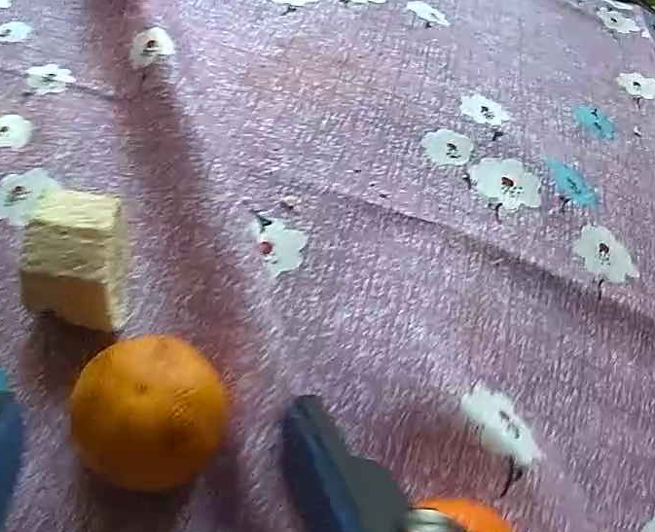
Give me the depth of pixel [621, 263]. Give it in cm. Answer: ~19.2 cm
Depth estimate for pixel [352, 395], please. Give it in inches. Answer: ~5.7 in
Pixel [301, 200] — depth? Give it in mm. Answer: ~178 mm
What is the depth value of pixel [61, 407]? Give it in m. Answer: ~0.128 m
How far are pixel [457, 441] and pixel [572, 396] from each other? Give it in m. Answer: ~0.044 m
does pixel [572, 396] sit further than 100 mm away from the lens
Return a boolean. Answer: True
